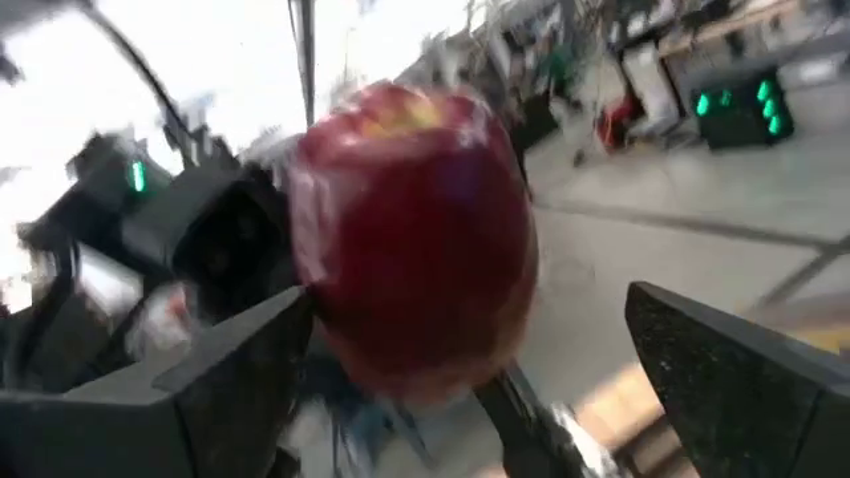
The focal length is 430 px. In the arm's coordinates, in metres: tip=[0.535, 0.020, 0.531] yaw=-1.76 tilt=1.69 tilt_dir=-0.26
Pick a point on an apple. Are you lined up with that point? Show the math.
Apple: pixel (412, 239)
Where the gripper would land if lowered vertically: (463, 313)
Offset right in the image ≈ -0.001 m
Offset up in the image ≈ -0.001 m
Image right, in the arm's axes = (cos(yaw), sin(yaw)) = (cos(-1.76), sin(-1.76)) = (-0.188, -0.982)
Image up, in the arm's axes = (-sin(yaw), cos(yaw)) = (0.982, -0.188)
Move = offset right × image right + offset up × image up = -0.001 × (-0.188, -0.982) + (-0.001) × (0.982, -0.188) = (-0.001, 0.001) m
Goal = tip + move = (0.535, 0.020) + (-0.001, 0.001) = (0.534, 0.021) m
Length of the move = √((-0.001)² + 0.001²) = 0.001 m
Lined up (within 0.02 m)? 0.001 < 0.02, so yes
